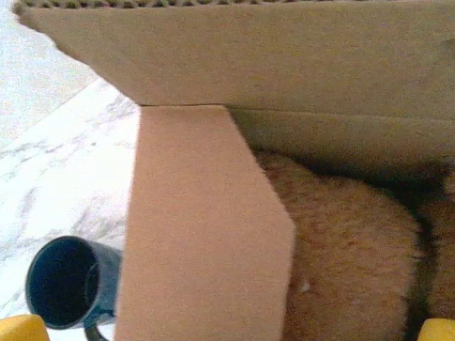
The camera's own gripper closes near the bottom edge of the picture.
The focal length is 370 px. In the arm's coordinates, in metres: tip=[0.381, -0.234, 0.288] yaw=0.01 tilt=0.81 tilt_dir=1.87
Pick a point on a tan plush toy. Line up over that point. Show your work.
Tan plush toy: at (352, 271)
Spot straight below the gripper: (262, 332)
Gap right in the image ≈ 0.033 m
Gap up in the image ≈ 0.026 m
Image right, in the arm's axes = (cos(yaw), sin(yaw)) = (cos(0.01), sin(0.01)) = (1.000, 0.010)
Image up, in the arm's axes = (-sin(yaw), cos(yaw)) = (-0.010, 1.000)
Move = gap right × image right + gap up × image up = 0.033 × (1.000, 0.010) + 0.026 × (-0.010, 1.000) = (0.033, 0.026) m
New position = tip + move = (0.381, -0.234) + (0.033, 0.026) = (0.414, -0.208) m
Length of the move = √(0.033² + 0.026²) = 0.042 m
Lined up before the move (within 0.02 m)? 0.042 ≥ 0.02, so no
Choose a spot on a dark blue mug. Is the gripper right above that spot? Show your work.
Dark blue mug: at (71, 286)
Spot straight below the gripper: (262, 332)
Gap right in the image ≈ -0.264 m
Gap up in the image ≈ 0.036 m
Image right, in the arm's axes = (cos(yaw), sin(yaw)) = (cos(0.01), sin(0.01)) = (1.000, 0.010)
Image up, in the arm's axes = (-sin(yaw), cos(yaw)) = (-0.010, 1.000)
Move = gap right × image right + gap up × image up = -0.264 × (1.000, 0.010) + 0.036 × (-0.010, 1.000) = (-0.264, 0.033) m
New position = tip + move = (0.381, -0.234) + (-0.264, 0.033) = (0.117, -0.201) m
Length of the move = √((-0.264)² + 0.033²) = 0.266 m
Lined up (within 0.02 m)? 0.266 ≥ 0.02, so no
